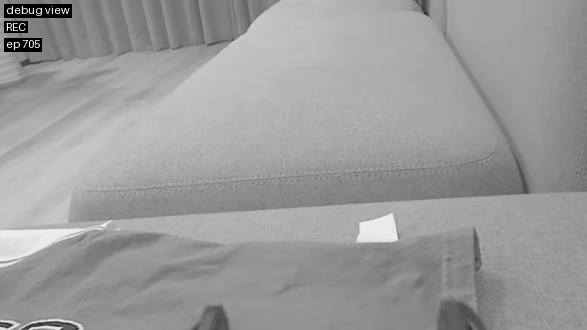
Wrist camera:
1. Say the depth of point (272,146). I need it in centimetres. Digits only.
64.6
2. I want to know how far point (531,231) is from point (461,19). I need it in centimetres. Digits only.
88.4
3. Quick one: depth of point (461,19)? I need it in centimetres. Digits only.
113.3
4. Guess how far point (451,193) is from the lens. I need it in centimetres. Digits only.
57.6
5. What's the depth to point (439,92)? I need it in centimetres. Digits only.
77.2
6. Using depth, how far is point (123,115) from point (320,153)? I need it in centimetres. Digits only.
192.2
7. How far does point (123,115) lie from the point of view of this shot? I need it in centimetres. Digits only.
237.7
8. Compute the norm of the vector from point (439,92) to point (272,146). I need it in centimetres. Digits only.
27.7
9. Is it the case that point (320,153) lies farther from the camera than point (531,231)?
yes
